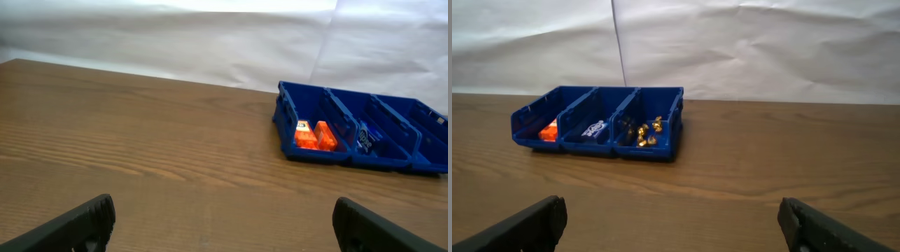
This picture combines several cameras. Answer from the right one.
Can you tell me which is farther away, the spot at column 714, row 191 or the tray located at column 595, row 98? The tray located at column 595, row 98
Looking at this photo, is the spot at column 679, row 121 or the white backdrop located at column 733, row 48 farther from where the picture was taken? The white backdrop located at column 733, row 48
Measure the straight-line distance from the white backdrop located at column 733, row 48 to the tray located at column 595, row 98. 0.326 meters
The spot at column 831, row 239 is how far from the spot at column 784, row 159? 0.338 meters
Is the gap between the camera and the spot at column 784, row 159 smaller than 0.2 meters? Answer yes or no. No
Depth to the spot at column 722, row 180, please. 0.343 meters
